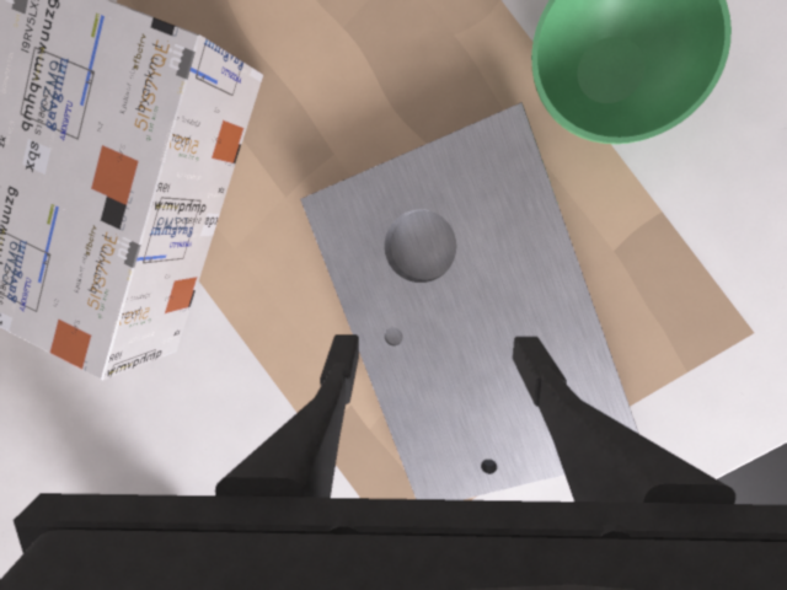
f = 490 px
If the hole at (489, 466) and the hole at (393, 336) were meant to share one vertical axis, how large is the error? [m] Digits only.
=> 0.10
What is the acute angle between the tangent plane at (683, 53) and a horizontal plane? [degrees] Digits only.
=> 47
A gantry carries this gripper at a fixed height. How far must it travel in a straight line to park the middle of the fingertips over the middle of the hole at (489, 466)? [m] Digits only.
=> 0.11
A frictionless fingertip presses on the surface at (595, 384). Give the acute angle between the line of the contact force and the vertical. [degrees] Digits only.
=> 0
